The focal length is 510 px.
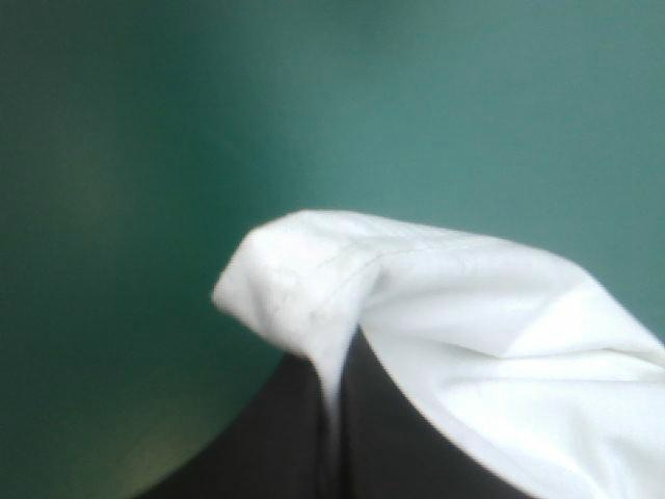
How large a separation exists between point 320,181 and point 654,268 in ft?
0.571

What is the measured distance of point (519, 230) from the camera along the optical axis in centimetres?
26.8

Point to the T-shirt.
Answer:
(437, 303)

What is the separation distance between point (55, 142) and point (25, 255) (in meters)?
0.067

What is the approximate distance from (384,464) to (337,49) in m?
0.273

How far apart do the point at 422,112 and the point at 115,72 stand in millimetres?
183

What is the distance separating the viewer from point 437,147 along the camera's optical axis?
28.4 centimetres

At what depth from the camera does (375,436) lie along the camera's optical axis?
0.073 metres

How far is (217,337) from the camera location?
0.267 meters

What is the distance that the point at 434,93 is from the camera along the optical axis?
0.958 ft

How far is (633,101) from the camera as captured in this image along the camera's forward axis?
282 mm

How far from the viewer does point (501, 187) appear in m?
0.275

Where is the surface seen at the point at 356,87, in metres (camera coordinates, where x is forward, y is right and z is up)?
(0.296, 0.017, 0.078)

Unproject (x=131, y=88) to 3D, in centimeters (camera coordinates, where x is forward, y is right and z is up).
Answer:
(30.7, -11.6, 8.0)

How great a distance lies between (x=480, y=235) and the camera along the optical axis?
26.8cm
